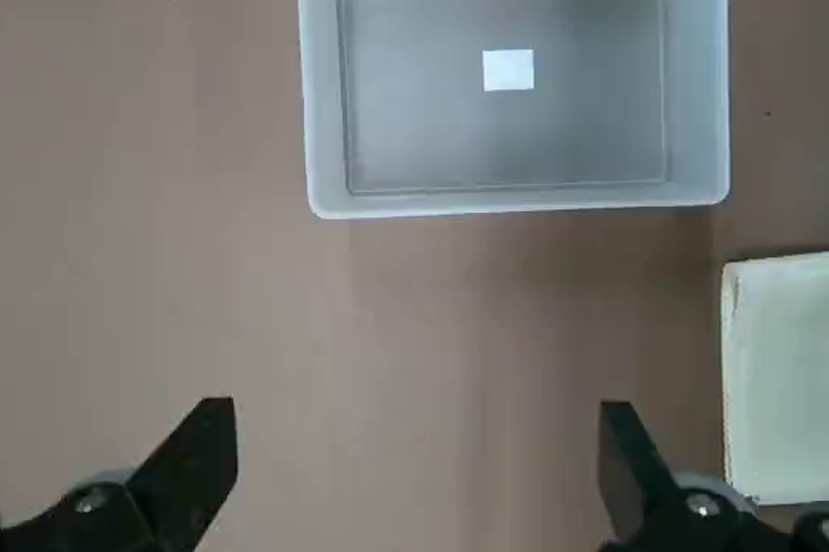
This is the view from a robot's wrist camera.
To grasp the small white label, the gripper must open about 4.5 centimeters.
